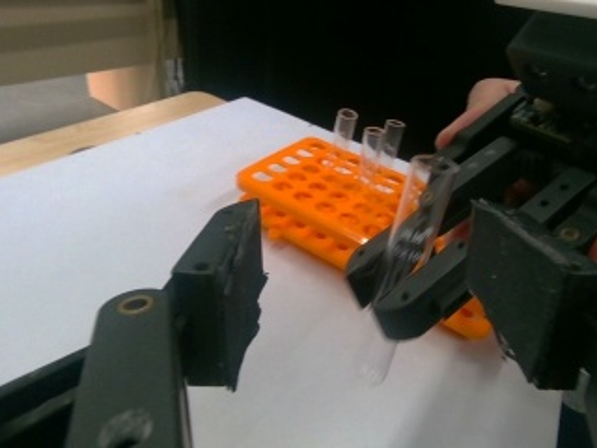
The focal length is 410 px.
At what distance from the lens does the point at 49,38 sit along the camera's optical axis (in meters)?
1.472

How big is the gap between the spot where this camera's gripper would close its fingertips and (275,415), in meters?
0.175

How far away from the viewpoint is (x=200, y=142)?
50.1cm

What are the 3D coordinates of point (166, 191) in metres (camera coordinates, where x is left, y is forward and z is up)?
(0.130, 0.413, 0.033)

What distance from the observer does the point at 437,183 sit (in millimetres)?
127

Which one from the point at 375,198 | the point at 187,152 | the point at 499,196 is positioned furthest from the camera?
the point at 187,152

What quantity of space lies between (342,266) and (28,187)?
300 millimetres

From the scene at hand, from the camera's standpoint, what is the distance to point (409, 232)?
0.436ft

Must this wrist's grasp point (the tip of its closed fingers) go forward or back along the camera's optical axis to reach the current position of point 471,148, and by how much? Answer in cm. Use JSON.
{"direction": "forward", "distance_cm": 6.0}

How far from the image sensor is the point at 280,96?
1413 millimetres

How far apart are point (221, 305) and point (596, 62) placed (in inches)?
5.23

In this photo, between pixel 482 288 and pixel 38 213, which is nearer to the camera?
pixel 482 288

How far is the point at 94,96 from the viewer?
7.271ft

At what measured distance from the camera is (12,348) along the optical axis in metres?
0.259

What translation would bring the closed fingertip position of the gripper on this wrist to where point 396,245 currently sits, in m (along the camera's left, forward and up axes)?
(-0.016, 0.024, -0.005)

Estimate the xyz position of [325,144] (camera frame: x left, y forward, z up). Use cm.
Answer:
(-2.9, 42.9, 8.4)

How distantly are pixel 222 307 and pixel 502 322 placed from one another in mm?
59

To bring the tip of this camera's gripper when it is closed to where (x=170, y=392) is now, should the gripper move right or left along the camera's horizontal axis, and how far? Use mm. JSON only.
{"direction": "left", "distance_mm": 33}

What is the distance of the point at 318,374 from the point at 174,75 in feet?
6.110

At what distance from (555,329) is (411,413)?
0.208 m

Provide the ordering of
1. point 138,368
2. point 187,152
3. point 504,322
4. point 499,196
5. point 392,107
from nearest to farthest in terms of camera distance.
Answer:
1. point 138,368
2. point 504,322
3. point 499,196
4. point 187,152
5. point 392,107

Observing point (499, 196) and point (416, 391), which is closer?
point (499, 196)

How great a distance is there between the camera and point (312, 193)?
34.9 cm

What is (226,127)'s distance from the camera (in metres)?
0.541

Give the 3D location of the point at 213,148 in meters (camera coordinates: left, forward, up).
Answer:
(0.101, 0.493, 0.091)

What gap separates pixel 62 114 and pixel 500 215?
2318mm
